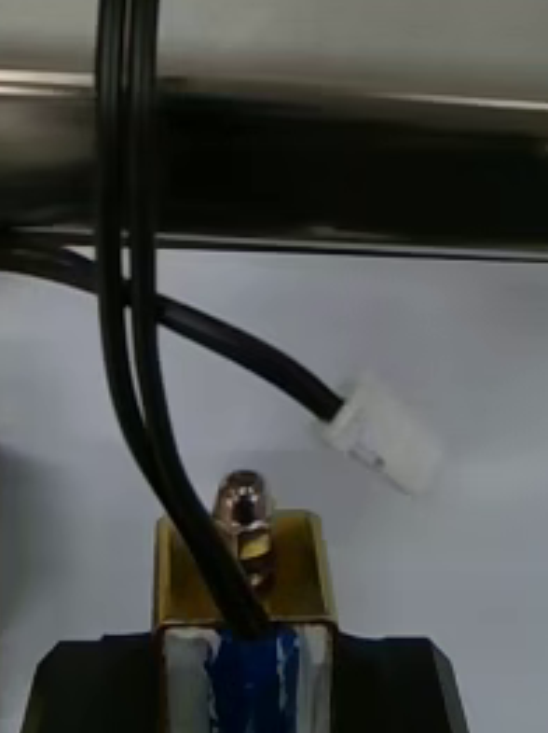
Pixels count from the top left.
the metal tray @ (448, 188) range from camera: 4.3 inches
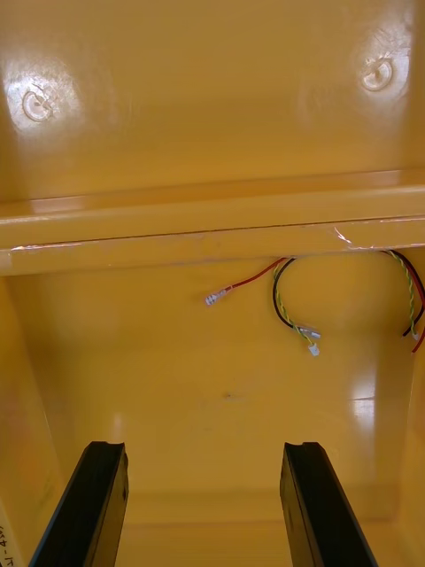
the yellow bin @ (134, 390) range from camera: 11.0 inches
